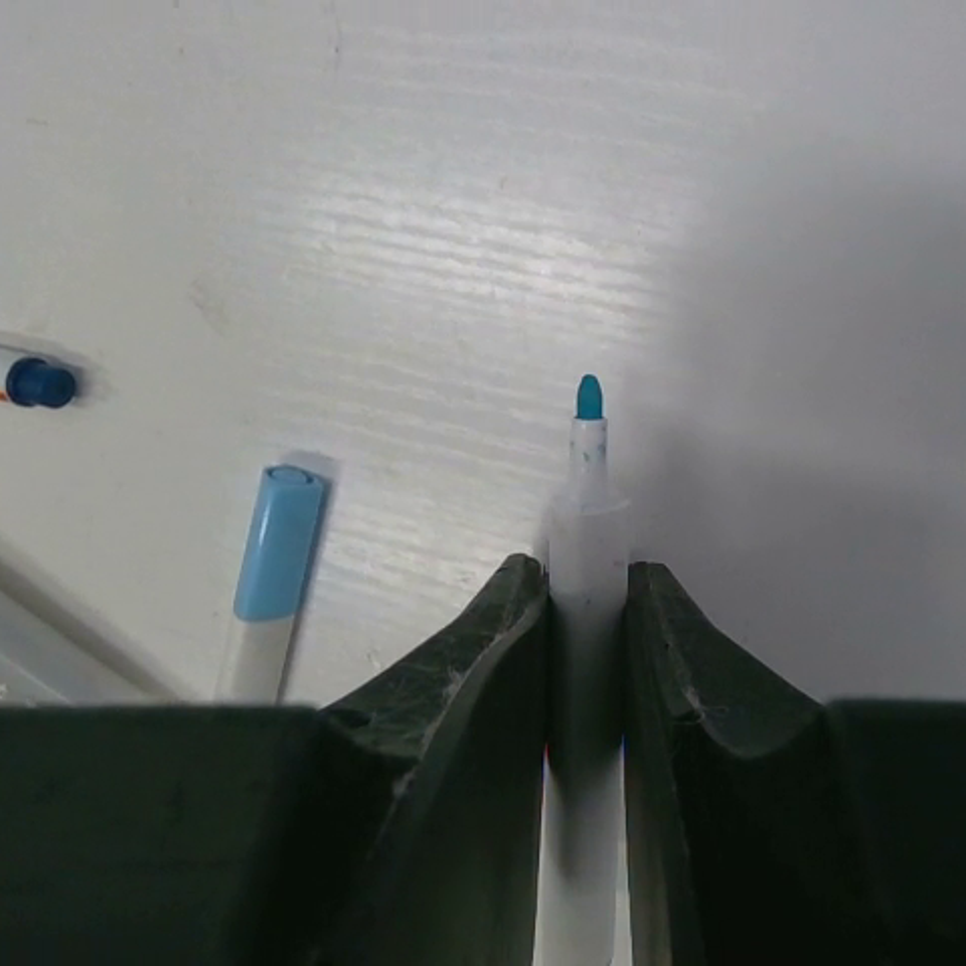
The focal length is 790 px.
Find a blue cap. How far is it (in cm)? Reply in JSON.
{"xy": [290, 498], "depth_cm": 15.7}
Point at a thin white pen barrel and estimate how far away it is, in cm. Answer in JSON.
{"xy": [250, 679], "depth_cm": 16.9}
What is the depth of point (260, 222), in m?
0.15
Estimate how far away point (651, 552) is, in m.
0.16
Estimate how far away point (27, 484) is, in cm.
17.3
